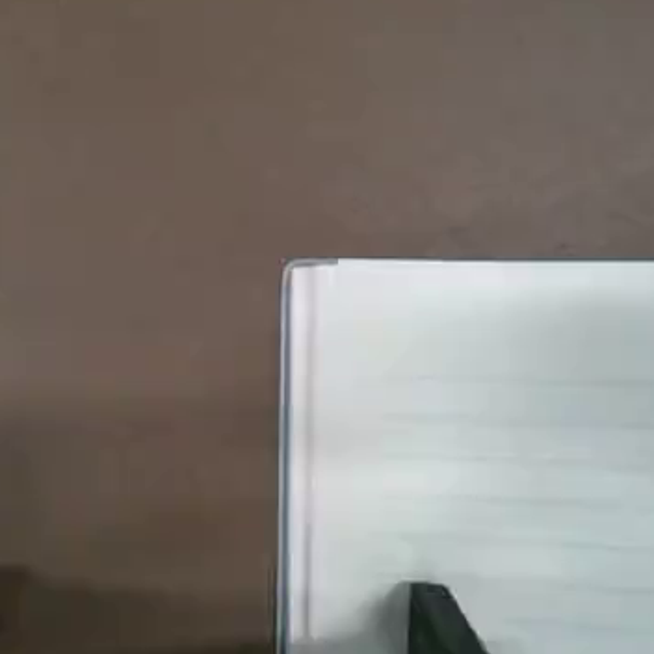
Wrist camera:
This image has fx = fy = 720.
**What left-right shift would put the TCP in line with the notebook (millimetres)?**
right: 78

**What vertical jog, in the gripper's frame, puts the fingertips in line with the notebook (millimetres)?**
up: 33

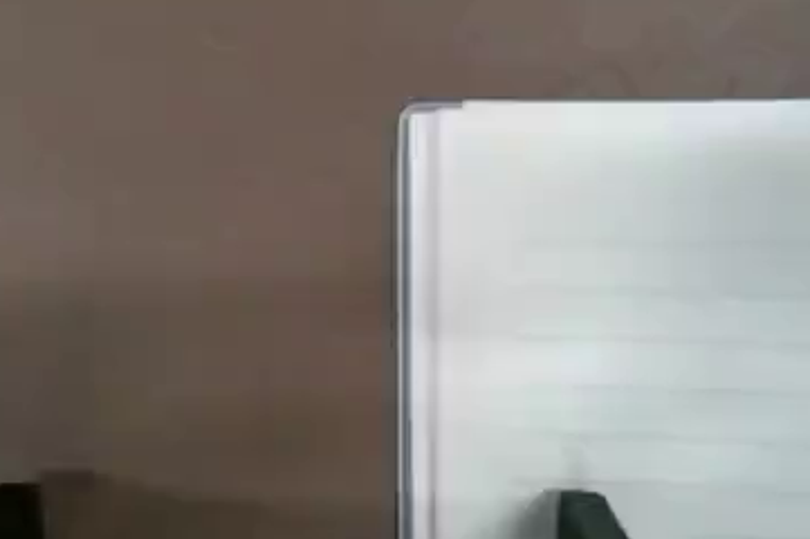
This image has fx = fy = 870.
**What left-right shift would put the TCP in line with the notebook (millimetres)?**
right: 77

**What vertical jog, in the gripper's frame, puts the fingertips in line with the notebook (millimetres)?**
up: 34

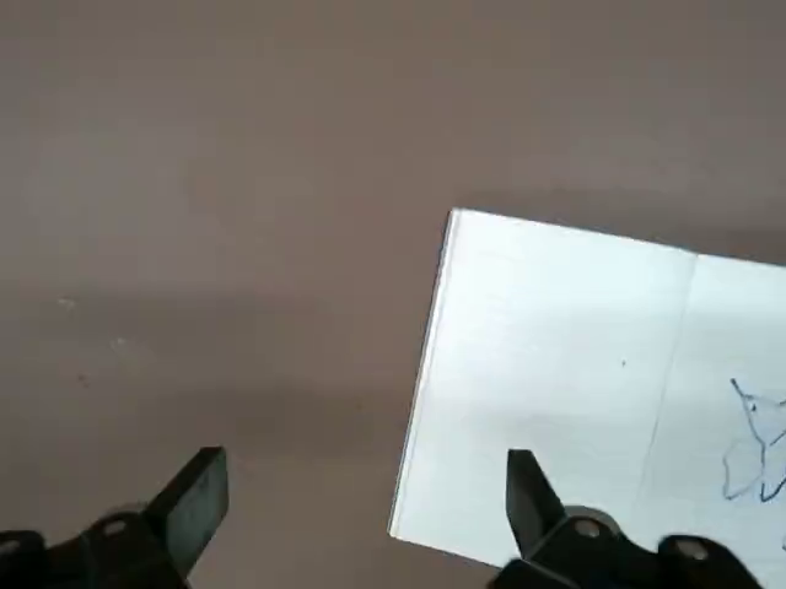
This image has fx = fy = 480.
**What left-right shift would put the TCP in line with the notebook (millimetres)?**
right: 144

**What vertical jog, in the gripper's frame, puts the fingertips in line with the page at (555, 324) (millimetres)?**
up: 20

